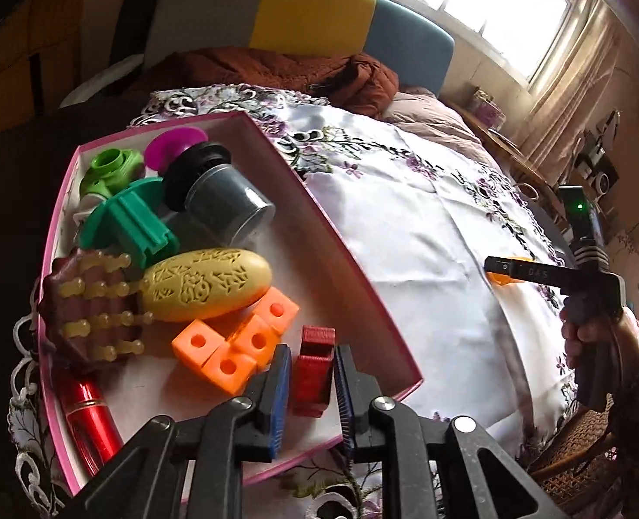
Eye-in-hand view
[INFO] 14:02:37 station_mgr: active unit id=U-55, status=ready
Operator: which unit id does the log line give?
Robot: The log gives unit id U-55.
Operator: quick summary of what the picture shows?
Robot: A black gripper reaches into a pink-rimmed tray of colorful small objects on a floral-embroidered white cloth, with a person's hand holding another black device at the right and a window behind.
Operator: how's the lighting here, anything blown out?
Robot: Mostly fine, but the window is overexposed.
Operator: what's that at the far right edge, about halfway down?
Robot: It's a hand holding a black gripper-like device by its handle.
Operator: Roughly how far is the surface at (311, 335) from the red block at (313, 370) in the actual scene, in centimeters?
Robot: 1.6
